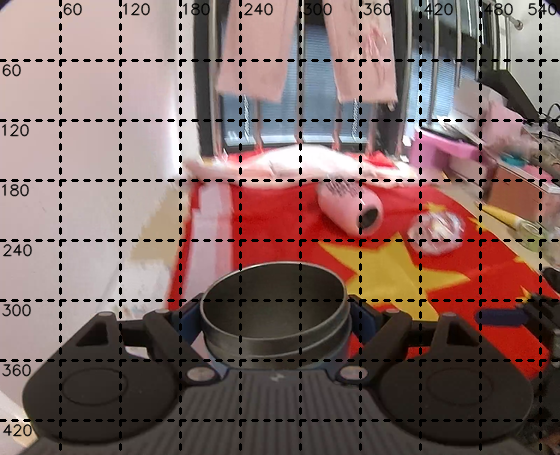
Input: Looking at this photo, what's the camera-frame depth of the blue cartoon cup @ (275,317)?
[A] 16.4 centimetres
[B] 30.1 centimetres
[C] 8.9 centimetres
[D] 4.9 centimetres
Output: [A] 16.4 centimetres
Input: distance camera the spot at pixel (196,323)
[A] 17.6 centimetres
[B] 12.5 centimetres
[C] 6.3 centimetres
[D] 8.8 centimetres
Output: [B] 12.5 centimetres
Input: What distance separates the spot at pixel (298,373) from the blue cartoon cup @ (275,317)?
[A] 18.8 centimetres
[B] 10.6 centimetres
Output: [B] 10.6 centimetres
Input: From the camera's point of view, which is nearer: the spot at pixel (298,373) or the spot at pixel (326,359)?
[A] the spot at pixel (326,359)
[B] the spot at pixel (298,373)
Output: [B] the spot at pixel (298,373)
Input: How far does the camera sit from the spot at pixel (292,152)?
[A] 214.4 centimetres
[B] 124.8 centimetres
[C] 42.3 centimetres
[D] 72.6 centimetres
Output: [D] 72.6 centimetres
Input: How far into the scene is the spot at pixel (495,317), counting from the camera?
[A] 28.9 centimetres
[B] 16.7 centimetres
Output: [B] 16.7 centimetres
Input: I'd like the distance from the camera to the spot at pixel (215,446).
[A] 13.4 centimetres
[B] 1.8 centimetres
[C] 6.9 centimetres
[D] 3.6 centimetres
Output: [D] 3.6 centimetres
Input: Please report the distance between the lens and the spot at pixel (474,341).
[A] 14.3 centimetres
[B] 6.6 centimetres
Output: [B] 6.6 centimetres
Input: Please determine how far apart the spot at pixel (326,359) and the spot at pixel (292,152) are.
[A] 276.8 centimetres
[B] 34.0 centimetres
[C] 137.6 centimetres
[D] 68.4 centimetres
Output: [D] 68.4 centimetres
